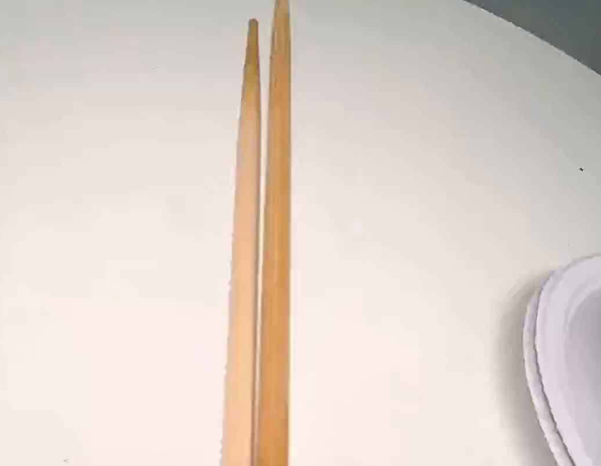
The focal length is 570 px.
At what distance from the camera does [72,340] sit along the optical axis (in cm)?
22.2

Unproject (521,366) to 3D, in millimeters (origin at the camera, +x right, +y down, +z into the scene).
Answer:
(121, 69, 303)

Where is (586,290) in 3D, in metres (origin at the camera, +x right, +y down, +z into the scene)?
(0.170, 0.030, 0.336)

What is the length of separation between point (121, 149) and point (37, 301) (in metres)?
0.121

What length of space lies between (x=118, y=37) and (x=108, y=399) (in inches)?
11.83

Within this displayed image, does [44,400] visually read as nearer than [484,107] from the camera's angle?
Yes

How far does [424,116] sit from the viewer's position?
486mm

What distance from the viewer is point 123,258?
0.869 ft

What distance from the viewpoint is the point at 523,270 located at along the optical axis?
37.1 centimetres

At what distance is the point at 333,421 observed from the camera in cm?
23.6

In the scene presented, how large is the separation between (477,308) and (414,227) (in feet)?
0.218

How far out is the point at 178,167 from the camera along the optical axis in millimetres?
329

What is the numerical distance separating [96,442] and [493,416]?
0.187 metres

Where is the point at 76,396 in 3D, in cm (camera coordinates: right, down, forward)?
(-8.5, 6.0, 20.4)

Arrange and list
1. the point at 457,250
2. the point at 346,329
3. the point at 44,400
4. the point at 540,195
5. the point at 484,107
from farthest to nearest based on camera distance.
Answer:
the point at 484,107 → the point at 540,195 → the point at 457,250 → the point at 346,329 → the point at 44,400

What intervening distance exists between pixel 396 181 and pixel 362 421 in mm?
198

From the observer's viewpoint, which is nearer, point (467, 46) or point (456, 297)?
point (456, 297)

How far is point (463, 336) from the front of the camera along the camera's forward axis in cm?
30.5

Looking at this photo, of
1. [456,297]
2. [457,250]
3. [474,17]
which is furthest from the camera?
[474,17]

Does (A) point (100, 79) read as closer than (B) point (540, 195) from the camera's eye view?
Yes

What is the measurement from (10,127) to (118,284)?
12.7 centimetres

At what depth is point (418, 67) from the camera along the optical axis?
560mm

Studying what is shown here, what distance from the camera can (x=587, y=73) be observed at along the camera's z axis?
780 mm
